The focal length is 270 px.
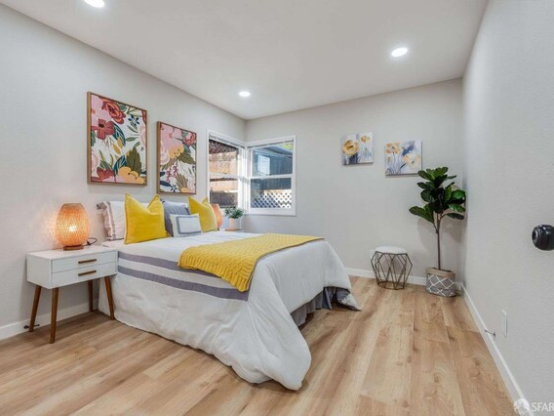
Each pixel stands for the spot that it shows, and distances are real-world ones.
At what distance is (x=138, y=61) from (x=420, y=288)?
13.7 ft

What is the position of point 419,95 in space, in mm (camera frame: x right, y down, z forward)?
(1838, -1456, 3608)

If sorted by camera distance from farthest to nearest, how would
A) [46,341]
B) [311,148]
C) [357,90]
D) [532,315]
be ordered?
[311,148]
[357,90]
[46,341]
[532,315]

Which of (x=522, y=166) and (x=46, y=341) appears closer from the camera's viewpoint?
(x=522, y=166)

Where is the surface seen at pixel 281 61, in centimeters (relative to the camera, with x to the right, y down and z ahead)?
(4, -156, 291)

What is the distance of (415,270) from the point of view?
364 centimetres

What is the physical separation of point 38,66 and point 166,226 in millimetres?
1740

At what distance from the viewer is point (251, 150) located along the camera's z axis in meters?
4.98

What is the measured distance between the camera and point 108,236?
268 centimetres

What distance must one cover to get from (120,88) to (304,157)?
2656 millimetres

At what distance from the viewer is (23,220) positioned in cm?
215

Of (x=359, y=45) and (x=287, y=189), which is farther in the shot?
(x=287, y=189)

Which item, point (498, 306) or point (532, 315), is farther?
point (498, 306)

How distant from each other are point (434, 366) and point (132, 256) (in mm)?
2395

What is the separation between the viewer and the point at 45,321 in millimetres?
2260

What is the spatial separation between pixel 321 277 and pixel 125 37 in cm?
287

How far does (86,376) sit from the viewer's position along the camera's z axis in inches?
63.7

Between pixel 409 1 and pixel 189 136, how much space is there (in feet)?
9.04

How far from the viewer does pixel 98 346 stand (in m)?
1.97

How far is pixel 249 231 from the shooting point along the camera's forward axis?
488 centimetres

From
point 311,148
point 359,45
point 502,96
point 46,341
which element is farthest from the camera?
point 311,148

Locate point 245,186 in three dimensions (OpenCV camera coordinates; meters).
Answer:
(-0.59, -0.40, 4.99)

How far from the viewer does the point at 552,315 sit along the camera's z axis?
111 cm
